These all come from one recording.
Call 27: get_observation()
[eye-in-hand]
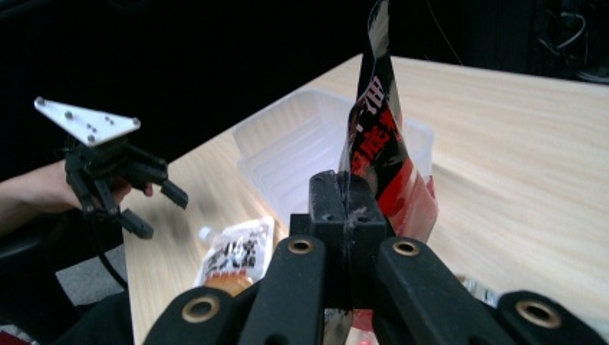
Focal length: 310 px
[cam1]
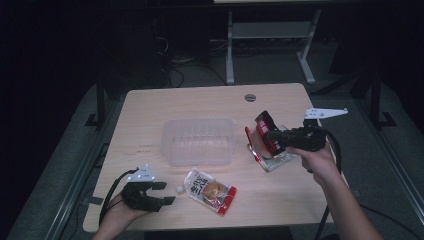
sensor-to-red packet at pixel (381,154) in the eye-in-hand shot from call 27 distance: 4.1 inches
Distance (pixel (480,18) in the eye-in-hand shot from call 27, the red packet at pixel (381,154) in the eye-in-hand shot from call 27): 56.2 inches
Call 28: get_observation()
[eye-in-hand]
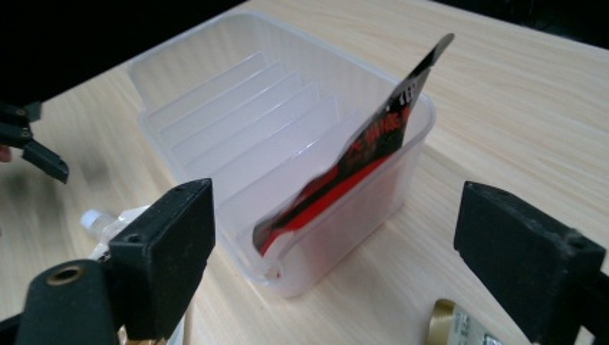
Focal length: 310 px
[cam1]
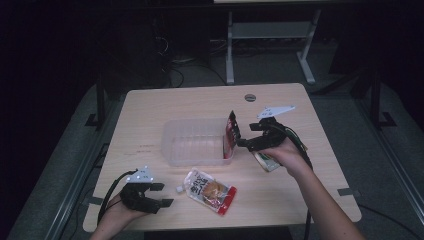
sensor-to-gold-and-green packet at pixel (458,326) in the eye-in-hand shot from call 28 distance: 7.0 inches
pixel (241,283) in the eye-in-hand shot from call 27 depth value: 12.1 inches
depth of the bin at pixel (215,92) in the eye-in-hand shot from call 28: 11.2 inches
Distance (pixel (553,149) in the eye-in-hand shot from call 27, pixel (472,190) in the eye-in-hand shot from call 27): 4.0 inches
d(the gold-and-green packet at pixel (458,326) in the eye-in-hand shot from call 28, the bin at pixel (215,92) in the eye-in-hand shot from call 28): 10.1 inches
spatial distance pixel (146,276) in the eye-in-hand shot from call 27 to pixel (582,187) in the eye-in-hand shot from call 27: 18.8 inches
